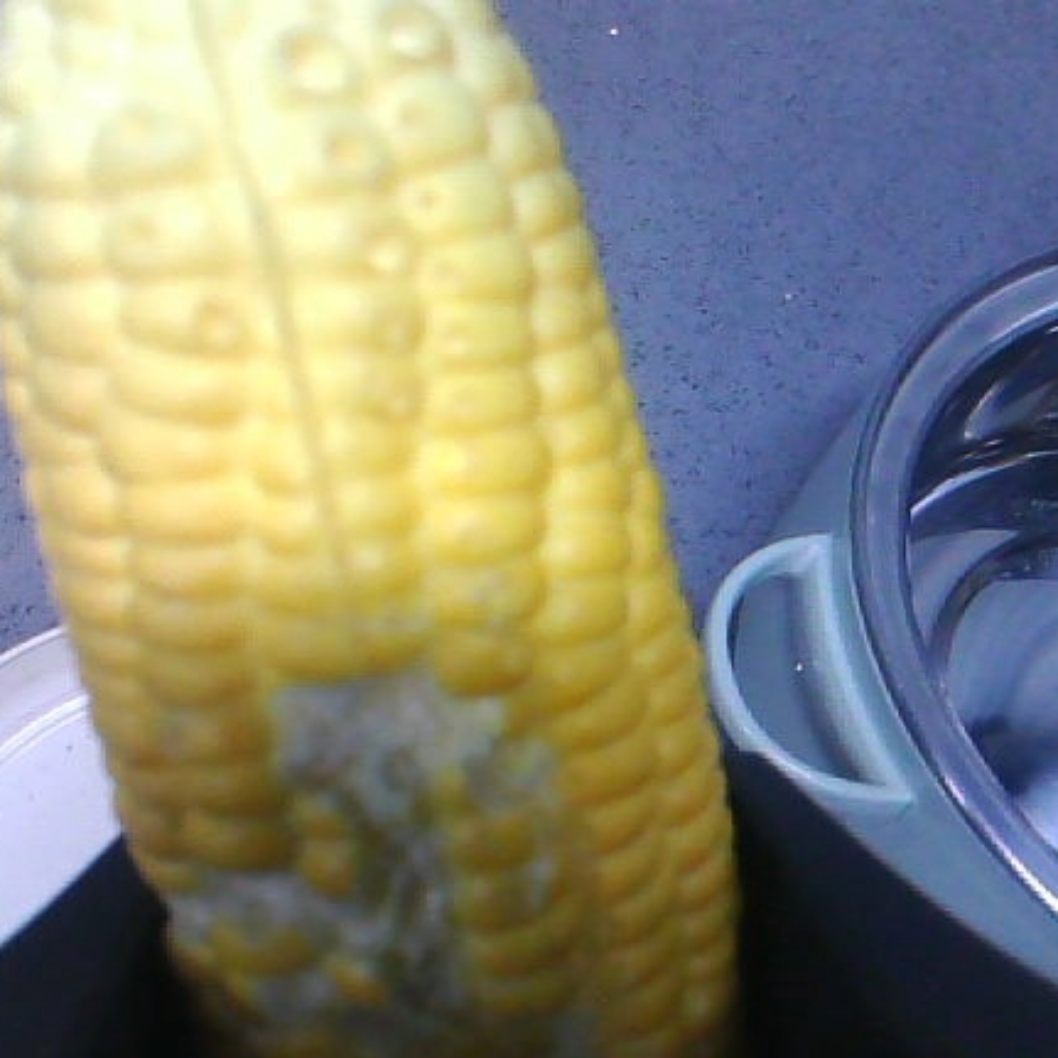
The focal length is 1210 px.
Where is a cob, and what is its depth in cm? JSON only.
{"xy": [342, 489], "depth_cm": 7.6}
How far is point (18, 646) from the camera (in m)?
0.391
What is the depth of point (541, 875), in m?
0.083
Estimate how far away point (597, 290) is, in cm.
8.7
